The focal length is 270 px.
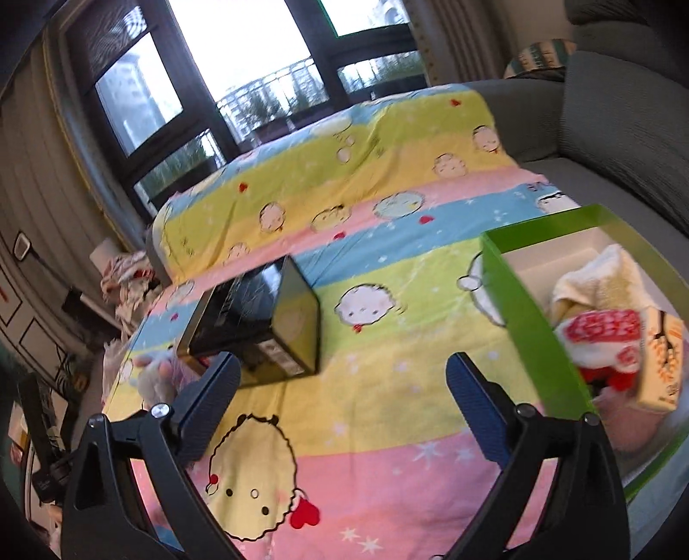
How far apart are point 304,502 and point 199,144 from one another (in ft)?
4.81

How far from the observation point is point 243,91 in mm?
982

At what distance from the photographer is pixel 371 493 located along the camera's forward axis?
16.4 centimetres

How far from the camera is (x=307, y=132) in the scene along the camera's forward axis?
0.60 m

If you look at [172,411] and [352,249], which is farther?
[352,249]

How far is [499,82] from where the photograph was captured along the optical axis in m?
0.50

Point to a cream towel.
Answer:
(603,280)

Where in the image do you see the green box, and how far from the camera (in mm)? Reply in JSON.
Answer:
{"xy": [534, 328], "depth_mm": 163}

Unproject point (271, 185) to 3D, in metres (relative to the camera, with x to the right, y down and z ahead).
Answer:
(-0.180, -0.234, 0.589)

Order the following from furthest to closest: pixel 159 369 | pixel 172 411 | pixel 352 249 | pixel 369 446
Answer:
pixel 352 249, pixel 159 369, pixel 369 446, pixel 172 411

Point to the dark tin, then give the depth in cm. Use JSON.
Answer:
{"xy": [263, 328], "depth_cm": 22.6}

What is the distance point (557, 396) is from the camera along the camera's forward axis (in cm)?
13.1

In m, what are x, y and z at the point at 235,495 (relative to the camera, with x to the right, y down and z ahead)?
(-0.113, 0.219, 0.188)

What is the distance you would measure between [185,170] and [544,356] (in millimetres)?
1566

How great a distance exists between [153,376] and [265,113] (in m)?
1.29

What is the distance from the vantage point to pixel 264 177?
0.58 metres

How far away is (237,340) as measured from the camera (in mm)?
234

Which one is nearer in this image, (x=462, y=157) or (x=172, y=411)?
(x=172, y=411)

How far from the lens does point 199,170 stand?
116.5 centimetres

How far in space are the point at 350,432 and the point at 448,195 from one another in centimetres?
43.4
